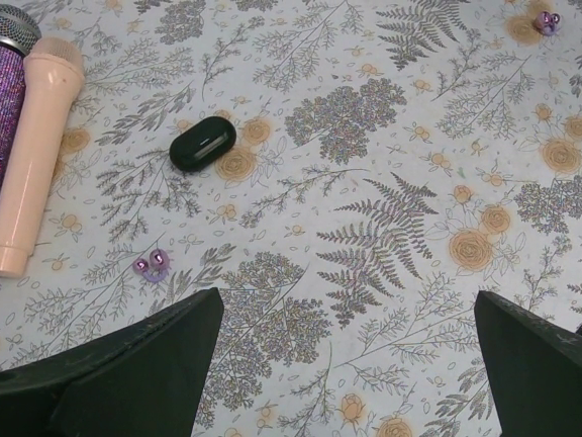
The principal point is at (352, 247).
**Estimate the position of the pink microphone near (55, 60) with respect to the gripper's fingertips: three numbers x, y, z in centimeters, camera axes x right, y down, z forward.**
(-27.7, -19.4, 25.3)

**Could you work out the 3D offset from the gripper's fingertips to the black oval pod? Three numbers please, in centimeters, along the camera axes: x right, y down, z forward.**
(-13.8, -11.2, 25.1)

